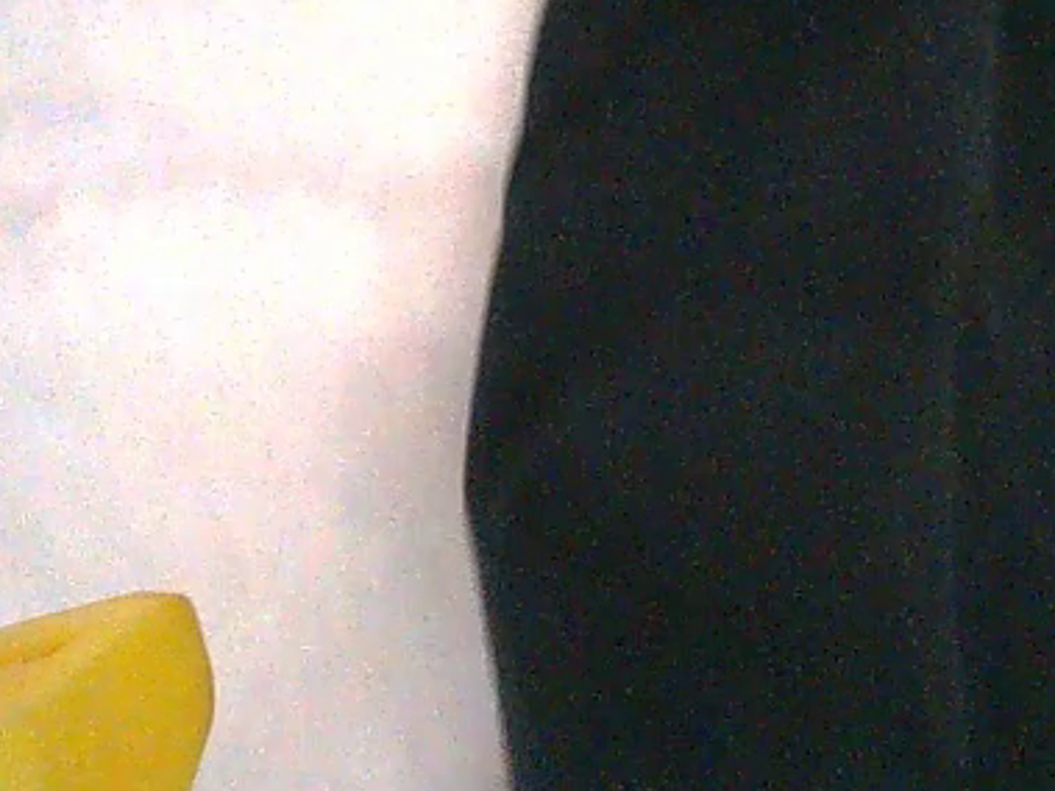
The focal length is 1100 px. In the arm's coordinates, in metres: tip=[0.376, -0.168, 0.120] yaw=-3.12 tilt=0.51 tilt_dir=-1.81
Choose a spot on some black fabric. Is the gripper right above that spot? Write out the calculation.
Black fabric: pixel (1045, 190)
Spot straight below the gripper: (601, 465)
Error right in the image ≈ 0.082 m
Error up in the image ≈ 0.046 m
Image right, in the arm's axes = (cos(yaw), sin(yaw)) = (cos(-3.12), sin(-3.12)) = (-1.000, -0.022)
Image up, in the arm's axes = (-sin(yaw), cos(yaw)) = (0.022, -1.000)
Move = error right × image right + error up × image up = 0.082 × (-1.000, -0.022) + 0.046 × (0.022, -1.000) = (-0.081, -0.048) m
Target = tip + move = (0.376, -0.168) + (-0.081, -0.048) = (0.295, -0.216) m
Distance to move = √((-0.081)² + (-0.048)²) = 0.094 m
Lined up (within 0.02 m)? 0.094 ≥ 0.02, so no
